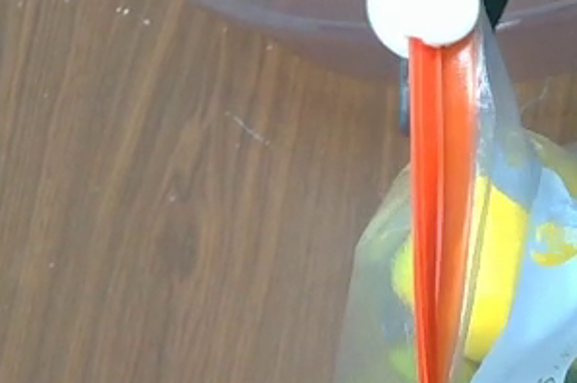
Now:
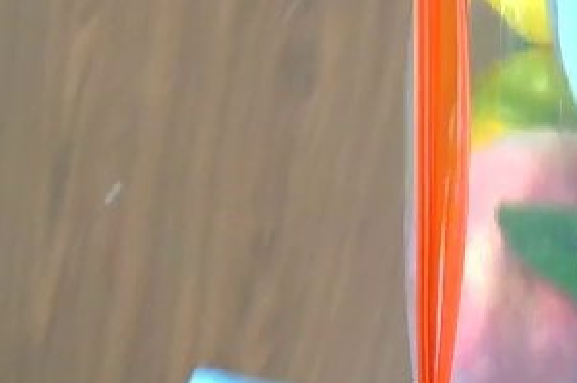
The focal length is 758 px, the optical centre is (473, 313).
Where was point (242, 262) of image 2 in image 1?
out of view
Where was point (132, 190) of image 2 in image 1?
[0, 376]
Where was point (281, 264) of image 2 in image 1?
out of view
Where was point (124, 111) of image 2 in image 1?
out of view
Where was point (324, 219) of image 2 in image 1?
out of view
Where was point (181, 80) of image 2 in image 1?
[58, 266]
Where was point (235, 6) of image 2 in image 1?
[116, 198]
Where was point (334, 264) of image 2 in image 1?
out of view
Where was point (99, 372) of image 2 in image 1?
out of view
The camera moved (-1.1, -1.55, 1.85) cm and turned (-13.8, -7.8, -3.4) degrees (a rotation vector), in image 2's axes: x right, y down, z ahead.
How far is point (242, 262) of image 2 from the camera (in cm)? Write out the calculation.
Same point in image 1: out of view, so can't triangulate
Depth ≈ 47.7 cm
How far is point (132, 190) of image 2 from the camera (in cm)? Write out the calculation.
Same point in image 1: (0, 376)
Lens distortion: too large to triangulate
Depth ≈ 50.1 cm
